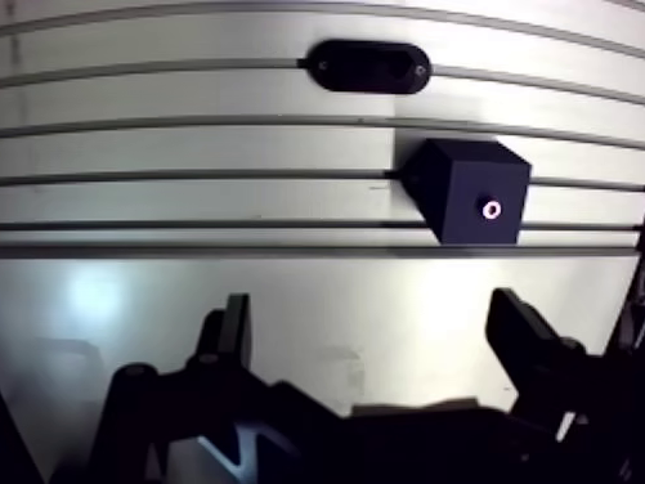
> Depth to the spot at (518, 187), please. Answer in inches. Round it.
roughly 15 inches
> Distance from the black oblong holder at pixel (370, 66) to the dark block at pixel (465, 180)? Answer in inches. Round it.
roughly 5 inches
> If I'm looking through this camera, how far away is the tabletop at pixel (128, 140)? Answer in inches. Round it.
roughly 16 inches
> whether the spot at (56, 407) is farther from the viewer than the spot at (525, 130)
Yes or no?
yes
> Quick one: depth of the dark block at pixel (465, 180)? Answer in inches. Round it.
roughly 15 inches
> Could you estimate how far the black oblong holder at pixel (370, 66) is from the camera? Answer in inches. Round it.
roughly 16 inches
